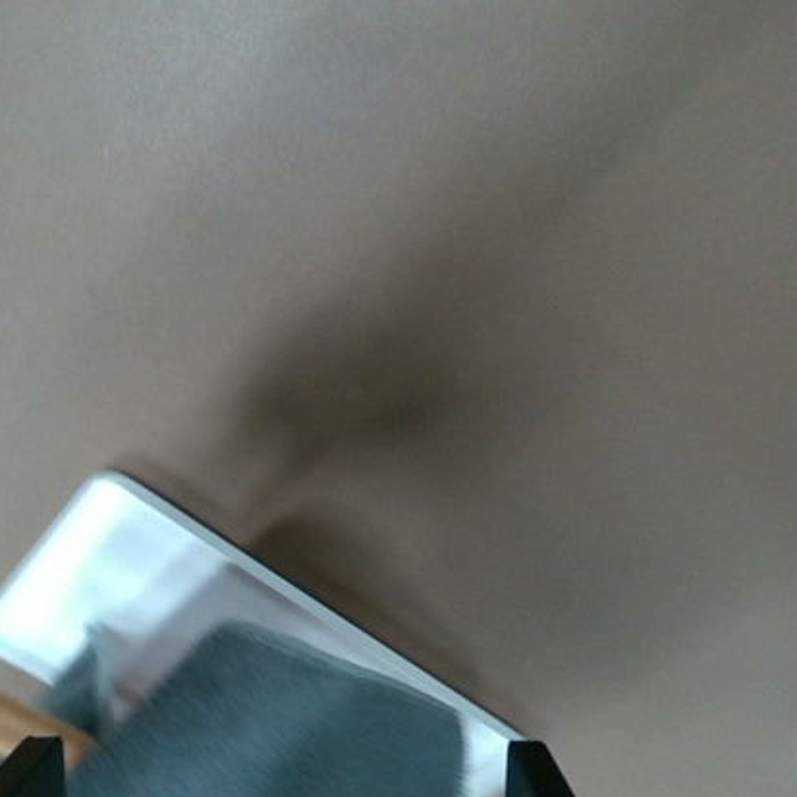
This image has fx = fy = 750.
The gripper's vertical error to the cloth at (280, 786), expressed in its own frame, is 38 mm down.
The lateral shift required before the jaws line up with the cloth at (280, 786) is 6 mm to the left.
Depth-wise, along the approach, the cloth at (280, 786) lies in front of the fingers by 57 mm.
